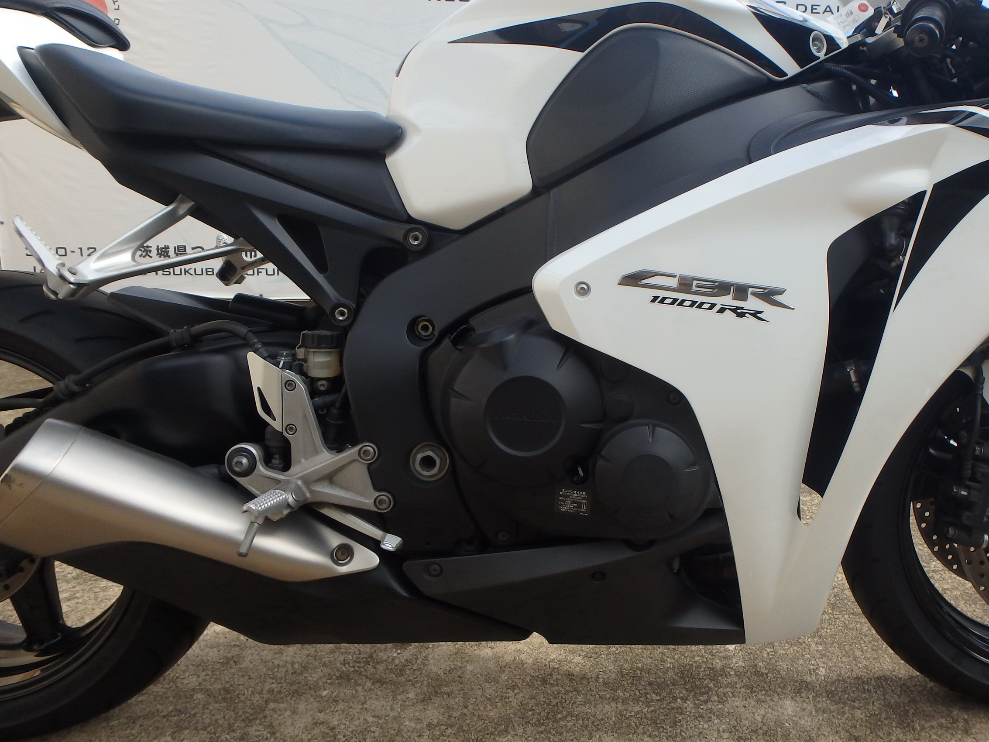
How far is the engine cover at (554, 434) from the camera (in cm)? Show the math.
Edges: (434, 418), (695, 418)
Real size ≈ 29.7 cm
Size in the image = 695 − 434 = 261 px
Focal length ≈ 740 px
Depth = focal length × real size / size in the image = 740 × 29.7 / 261 = 84.2 cm
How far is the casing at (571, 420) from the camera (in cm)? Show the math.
Edges: (433, 417), (695, 417)
Real size ≈ 29.7 cm
Size in the image = 695 − 433 = 262 px
Depth = focal length × real size / size in the image = 740 × 29.7 / 262 = 83.9 cm
